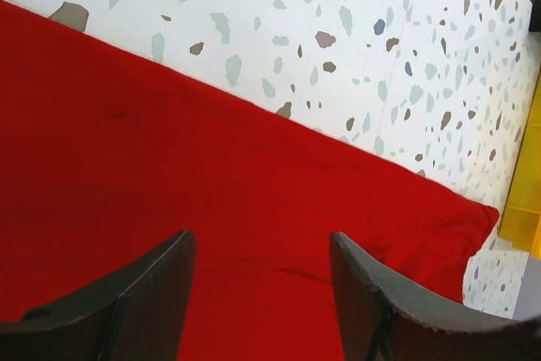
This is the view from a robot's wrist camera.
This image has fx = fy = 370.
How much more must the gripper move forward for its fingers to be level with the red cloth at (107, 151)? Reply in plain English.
Roughly 6.1 centimetres.

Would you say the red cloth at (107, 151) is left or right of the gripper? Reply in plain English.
Left.

